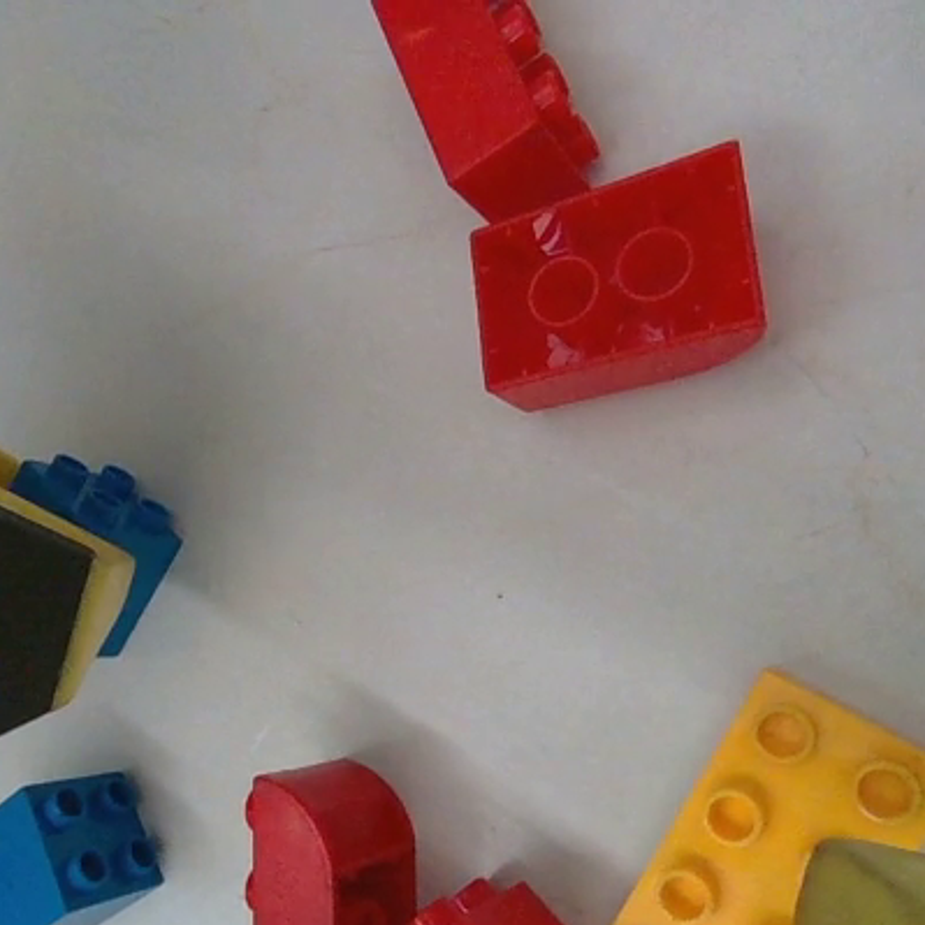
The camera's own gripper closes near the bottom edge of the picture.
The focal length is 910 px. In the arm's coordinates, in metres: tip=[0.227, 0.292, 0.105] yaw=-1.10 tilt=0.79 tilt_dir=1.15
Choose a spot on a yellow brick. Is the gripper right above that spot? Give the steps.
Yellow brick: pixel (770, 868)
Going straight down, the gripper lands at: (609, 785)
Error right in the image: about 0.029 m
Error up in the image: about -0.010 m
Image right, in the arm's axes = (cos(yaw), sin(yaw)) = (cos(-1.10), sin(-1.10)) = (0.454, -0.891)
Image up, in the arm's axes = (-sin(yaw), cos(yaw)) = (0.891, 0.454)
Move = error right * image right + error up * image up = 0.029 * (0.454, -0.891) + (-0.010) * (0.891, 0.454) = (0.004, -0.030) m
Goal = tip + move = (0.227, 0.292) + (0.004, -0.030) = (0.231, 0.262) m
Distance to move = sqrt(0.004^2 + (-0.030)^2) = 0.030 m
Lined up (within 0.02 m)? 0.030 >= 0.02, so no
